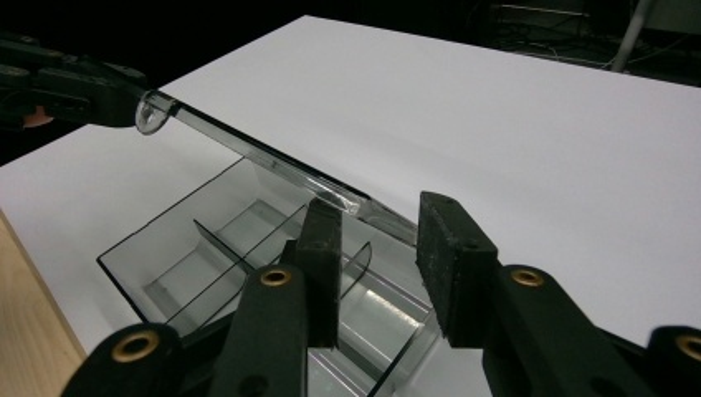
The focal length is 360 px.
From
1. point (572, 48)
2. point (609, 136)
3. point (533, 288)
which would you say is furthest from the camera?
point (572, 48)

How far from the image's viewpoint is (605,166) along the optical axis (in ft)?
0.934

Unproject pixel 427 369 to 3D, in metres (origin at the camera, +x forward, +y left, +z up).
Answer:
(0.194, -0.042, -0.093)

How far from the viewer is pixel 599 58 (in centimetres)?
162.6

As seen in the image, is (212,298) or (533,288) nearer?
(533,288)

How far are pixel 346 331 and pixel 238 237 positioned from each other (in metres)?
0.116

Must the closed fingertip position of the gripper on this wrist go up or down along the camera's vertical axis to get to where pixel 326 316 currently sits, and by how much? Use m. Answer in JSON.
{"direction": "down", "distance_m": 0.019}

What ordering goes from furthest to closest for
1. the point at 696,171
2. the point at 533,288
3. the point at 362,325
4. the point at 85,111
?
1. the point at 696,171
2. the point at 362,325
3. the point at 85,111
4. the point at 533,288

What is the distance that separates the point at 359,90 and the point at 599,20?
6.387 ft

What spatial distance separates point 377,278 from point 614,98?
11.98 inches

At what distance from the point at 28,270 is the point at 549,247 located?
0.420 meters

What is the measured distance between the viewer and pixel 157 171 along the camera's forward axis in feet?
1.160

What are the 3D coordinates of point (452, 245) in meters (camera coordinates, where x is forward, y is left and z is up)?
(0.075, -0.021, -0.010)

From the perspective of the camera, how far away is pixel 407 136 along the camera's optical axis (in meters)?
0.343

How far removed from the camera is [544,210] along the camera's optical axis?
26.0 centimetres

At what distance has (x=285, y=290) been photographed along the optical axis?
66mm

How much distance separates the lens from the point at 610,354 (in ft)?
0.167

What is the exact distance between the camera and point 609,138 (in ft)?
1.013

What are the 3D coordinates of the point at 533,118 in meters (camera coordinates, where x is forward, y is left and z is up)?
(0.340, -0.174, 0.076)

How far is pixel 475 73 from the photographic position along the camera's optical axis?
413mm

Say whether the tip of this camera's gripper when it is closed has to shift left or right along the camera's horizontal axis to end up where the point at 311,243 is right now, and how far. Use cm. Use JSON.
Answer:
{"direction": "left", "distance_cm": 1.7}

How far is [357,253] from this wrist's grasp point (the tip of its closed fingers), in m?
0.111

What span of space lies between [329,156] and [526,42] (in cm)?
191.7

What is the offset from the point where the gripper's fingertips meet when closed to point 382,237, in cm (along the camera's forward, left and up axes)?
(11.2, -1.2, -1.8)

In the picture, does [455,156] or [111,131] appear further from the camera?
[111,131]

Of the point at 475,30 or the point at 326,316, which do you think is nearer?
the point at 326,316

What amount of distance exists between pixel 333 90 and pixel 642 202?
31.2 centimetres
